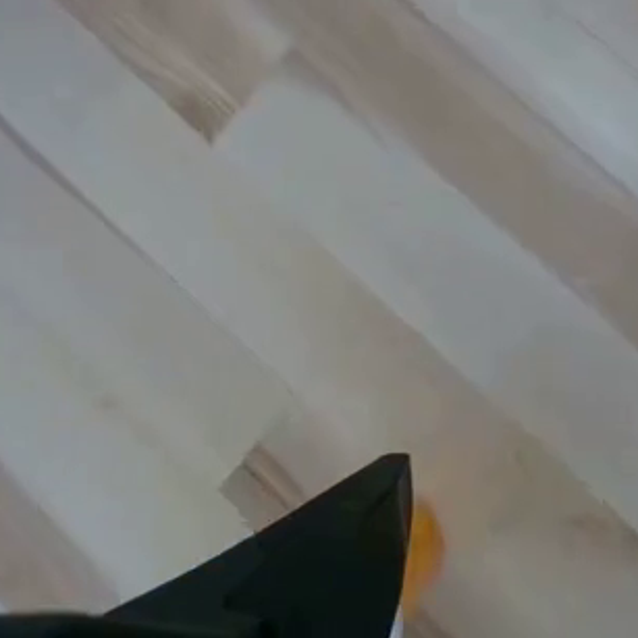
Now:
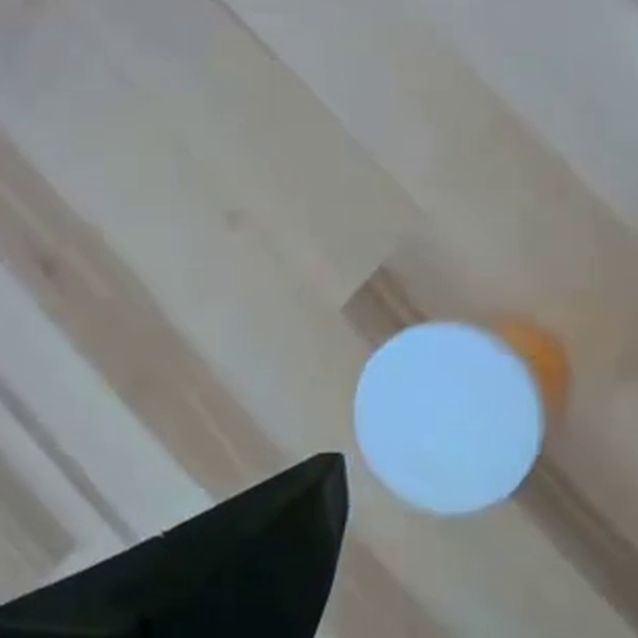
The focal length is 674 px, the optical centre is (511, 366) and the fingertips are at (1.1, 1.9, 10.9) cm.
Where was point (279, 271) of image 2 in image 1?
[155, 454]
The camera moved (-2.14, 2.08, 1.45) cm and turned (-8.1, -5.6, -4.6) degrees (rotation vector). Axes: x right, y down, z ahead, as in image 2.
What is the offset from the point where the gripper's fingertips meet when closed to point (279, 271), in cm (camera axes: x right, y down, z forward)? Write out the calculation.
In image 1: (155, 454)
Lens distortion: small
Corrected for the turn = (155, 454) rotated by (8.1, 5.6, 4.6) degrees = (235, 332)
Shift in y = 332 - 271 = 61 px
Pixels from centre = 332 - 366 = -34 px
Depth = (focal length × move down - pixels from centre × move ahead) / shift = (674 × 2.08 - (-34) × 1.45) / 61 = (1401.92 - (-49.3)) / 61 = 1451.22 / 61 = 23.8 cm
Right of the camera = (x - centre x) × depth / focal length = (279 - 511) × 23.8 / 674 = -8.2 cm
Down from the camera = (y - centre y) × depth / focal length = (271 - 366) × 23.8 / 674 = -3.4 cm
From the fingertips = (right, down, depth) - fingertips = (-8.2, -3.4, 23.8) - (1.1, 1.9, 10.9) = (-9.3, -5.3, 12.9) cm
If I closed now, would that point be between the fingertips? no
